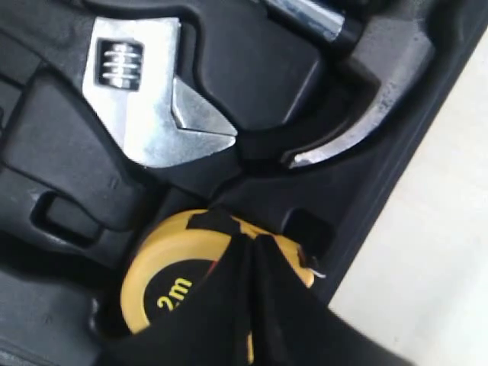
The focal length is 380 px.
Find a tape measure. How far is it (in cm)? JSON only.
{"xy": [181, 251], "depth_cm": 11.6}
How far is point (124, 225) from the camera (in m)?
0.121
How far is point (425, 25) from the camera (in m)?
0.118
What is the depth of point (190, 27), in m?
0.114
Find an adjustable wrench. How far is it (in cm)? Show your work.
Pixel: (119, 62)
Opposite edges: (88, 101), (171, 17)
Size in pixels = √((171 - 88)² + (101 - 17)²) = 118 px
Actual size ≈ 3.5 cm
Depth = focal length · actual size / size in pixels = 380 · 3.5 / 118 = 11.3 cm
